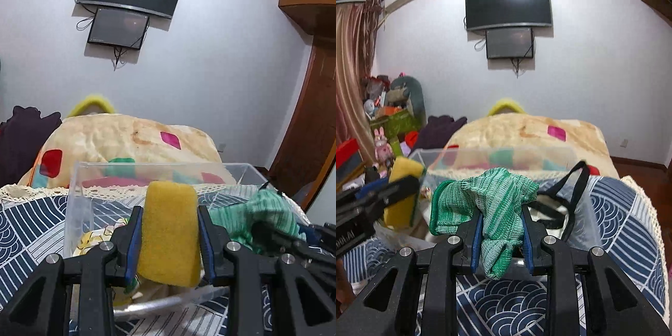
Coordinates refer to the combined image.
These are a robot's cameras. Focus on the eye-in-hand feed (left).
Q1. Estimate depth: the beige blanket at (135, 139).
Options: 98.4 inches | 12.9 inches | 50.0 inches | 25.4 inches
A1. 25.4 inches

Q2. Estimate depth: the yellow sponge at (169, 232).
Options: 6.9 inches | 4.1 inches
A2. 4.1 inches

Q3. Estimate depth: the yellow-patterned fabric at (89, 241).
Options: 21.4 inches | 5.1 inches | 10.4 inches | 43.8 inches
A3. 5.1 inches

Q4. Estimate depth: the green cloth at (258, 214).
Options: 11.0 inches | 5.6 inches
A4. 5.6 inches

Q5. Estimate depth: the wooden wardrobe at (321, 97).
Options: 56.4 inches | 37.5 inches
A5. 56.4 inches

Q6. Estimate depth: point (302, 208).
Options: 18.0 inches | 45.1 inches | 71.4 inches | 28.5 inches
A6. 45.1 inches

